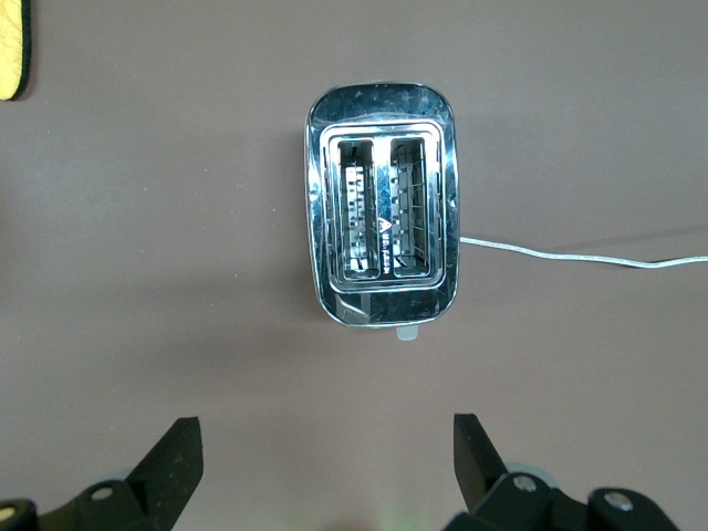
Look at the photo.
Q: depth from camera for point (302, 209)
Tell me briefly.
A: The camera is 60.9cm from point (302, 209).
Q: Under 30cm from the camera, point (591, 153)?
A: Nope
Q: closer to camera: point (487, 470) or point (576, 173)? Tell me briefly.
A: It looks like point (487, 470) is nearer.
Q: How far are point (487, 470) and point (302, 209) from each other? Tell me briefly.
A: About 52.6cm apart.
Q: Tell me: point (136, 443) or point (472, 467), which is nearer the camera? Tell me briefly.
A: It looks like point (472, 467) is nearer.
Q: Estimate how far from the lens point (413, 320) is. Tell me briefly.
A: I'd estimate 45.4cm.
Q: Distance from point (472, 467) to point (591, 153)? Tell me briefly.
A: Close to 61.3cm.
